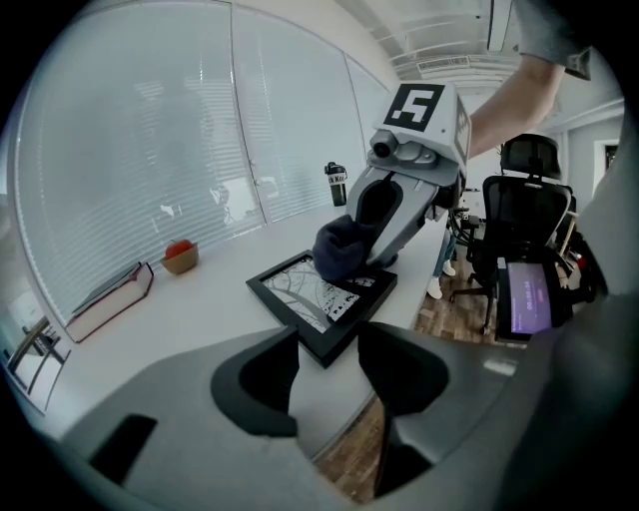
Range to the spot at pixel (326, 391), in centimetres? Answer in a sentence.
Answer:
The camera's distance to the spot at pixel (326, 391) comes out to 7.8 centimeters.
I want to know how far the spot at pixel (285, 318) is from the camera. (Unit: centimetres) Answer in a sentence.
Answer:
The camera is separated from the spot at pixel (285, 318) by 13.6 centimeters.
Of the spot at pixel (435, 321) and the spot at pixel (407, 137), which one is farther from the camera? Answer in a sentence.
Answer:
Of the spot at pixel (407, 137) and the spot at pixel (435, 321), the more remote from the camera is the spot at pixel (435, 321).
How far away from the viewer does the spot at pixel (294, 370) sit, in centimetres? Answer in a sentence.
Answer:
Seen from the camera, the spot at pixel (294, 370) lies at a depth of 9.2 centimeters.
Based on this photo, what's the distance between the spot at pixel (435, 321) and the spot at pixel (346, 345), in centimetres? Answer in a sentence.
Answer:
Between the spot at pixel (435, 321) and the spot at pixel (346, 345), the distance is 139.4 centimeters.
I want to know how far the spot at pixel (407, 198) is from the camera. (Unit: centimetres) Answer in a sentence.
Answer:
The camera is separated from the spot at pixel (407, 198) by 12.5 centimeters.
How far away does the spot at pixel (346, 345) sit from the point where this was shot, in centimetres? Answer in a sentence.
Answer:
The spot at pixel (346, 345) appears at a camera distance of 10.6 centimeters.
